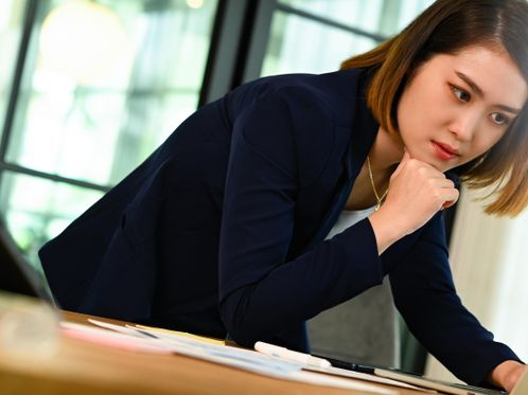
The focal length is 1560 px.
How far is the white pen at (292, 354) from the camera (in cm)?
207.3
